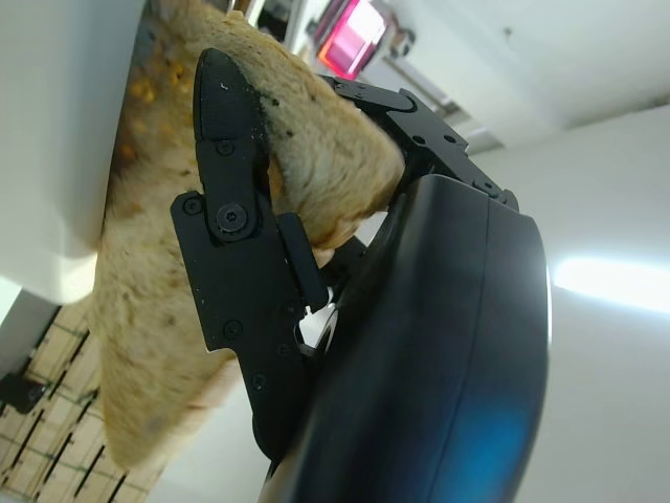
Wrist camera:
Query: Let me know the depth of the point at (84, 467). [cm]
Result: 254 cm
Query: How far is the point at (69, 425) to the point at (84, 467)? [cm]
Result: 37 cm
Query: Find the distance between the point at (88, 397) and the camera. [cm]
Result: 256 cm
